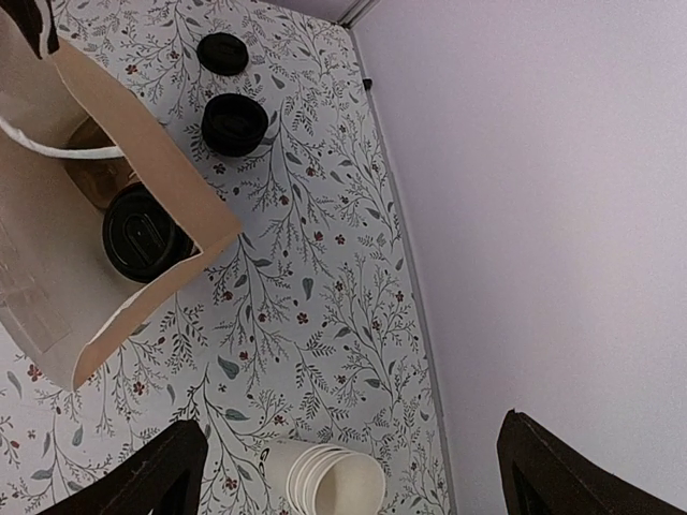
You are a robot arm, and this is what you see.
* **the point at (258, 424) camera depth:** 41.9cm
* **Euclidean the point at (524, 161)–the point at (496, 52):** 19.3cm
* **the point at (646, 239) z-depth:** 35.6cm
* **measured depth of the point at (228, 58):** 50.2cm
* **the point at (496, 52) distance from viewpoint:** 49.8cm
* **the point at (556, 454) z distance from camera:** 6.7cm
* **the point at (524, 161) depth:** 48.9cm
